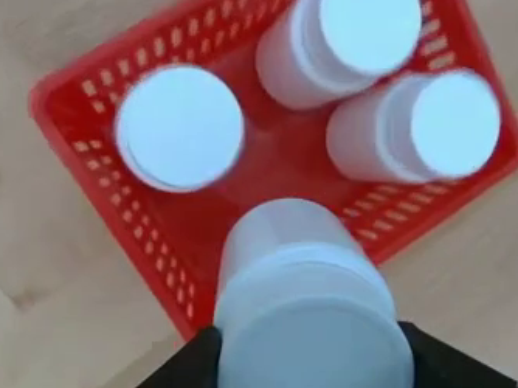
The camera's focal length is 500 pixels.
Query: Rotate the picture 90 degrees anticlockwise: which edge, bottom or top, is the white cylinder at pixel 414,132 now closer to?
Result: top
Query: If I pad the canvas so the white cylinder at pixel 414,132 ends up centred, which side needs no padding, left or right?
Result: left
